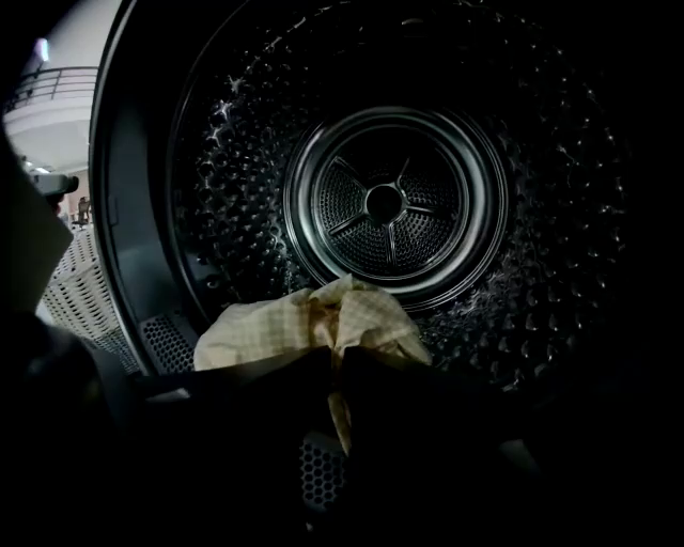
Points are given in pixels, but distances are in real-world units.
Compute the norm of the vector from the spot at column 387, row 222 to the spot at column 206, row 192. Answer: 38.9 centimetres
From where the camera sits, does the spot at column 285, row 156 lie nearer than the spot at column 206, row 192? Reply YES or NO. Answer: NO
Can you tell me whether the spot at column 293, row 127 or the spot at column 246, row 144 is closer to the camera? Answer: the spot at column 246, row 144
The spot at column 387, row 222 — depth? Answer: 38.7 centimetres
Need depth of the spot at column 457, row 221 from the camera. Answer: 32.0 centimetres
